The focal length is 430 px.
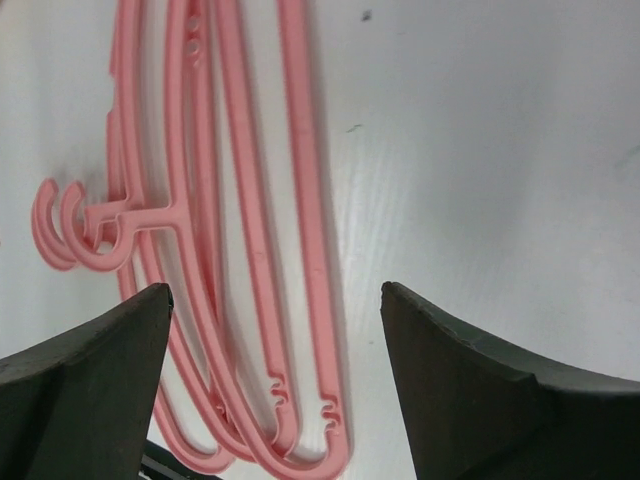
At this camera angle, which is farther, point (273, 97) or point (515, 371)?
point (273, 97)

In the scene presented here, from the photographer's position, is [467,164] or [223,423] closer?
[467,164]

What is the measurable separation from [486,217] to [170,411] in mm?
311

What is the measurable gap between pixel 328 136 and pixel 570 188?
13.1cm

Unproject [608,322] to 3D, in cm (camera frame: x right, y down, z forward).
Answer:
(14.5, 4.2, 23.1)

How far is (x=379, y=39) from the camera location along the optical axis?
0.245 m

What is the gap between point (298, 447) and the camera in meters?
0.324

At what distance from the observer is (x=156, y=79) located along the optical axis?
0.986ft

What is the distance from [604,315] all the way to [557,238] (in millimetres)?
45

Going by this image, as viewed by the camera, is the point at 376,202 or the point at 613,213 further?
the point at 376,202

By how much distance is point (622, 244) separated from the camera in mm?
222

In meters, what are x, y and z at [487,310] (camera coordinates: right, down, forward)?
(0.094, 0.040, 0.253)

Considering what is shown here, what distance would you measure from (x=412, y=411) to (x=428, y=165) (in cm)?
16.0

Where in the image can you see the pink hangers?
(256, 220)

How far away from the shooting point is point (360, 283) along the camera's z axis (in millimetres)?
279

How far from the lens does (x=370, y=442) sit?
0.985 feet

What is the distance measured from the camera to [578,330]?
23.7 centimetres

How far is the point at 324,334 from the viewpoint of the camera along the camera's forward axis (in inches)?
11.48
